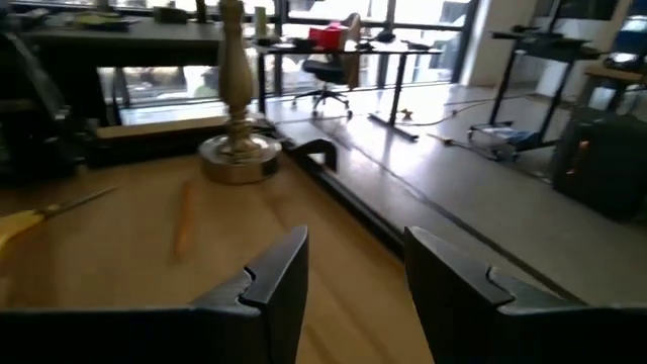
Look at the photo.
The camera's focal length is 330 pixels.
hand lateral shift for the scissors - left 14.1 in
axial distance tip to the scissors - 9.2 in
